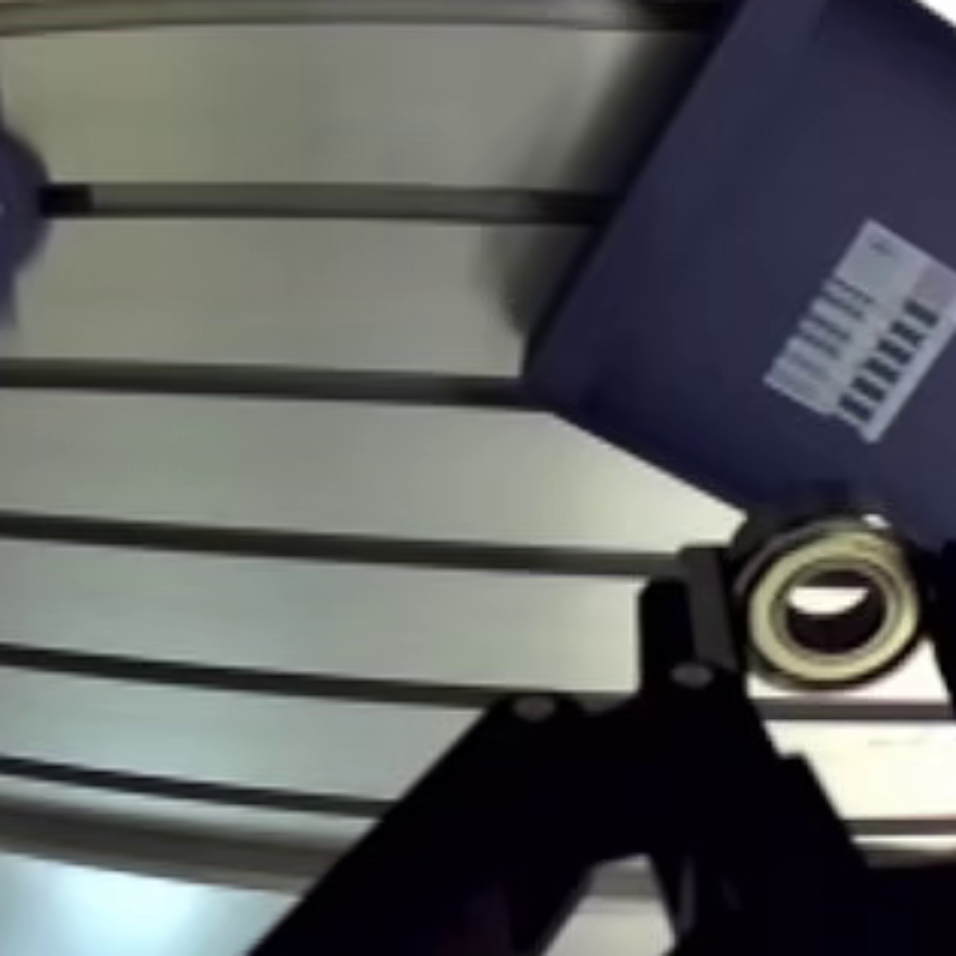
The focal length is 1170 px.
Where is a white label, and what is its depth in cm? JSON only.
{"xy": [890, 307], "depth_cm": 28.8}
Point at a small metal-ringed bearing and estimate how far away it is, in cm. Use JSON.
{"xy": [833, 549], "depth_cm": 17.3}
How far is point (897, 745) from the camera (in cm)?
36.1
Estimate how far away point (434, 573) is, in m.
0.33
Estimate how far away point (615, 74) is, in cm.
26.7
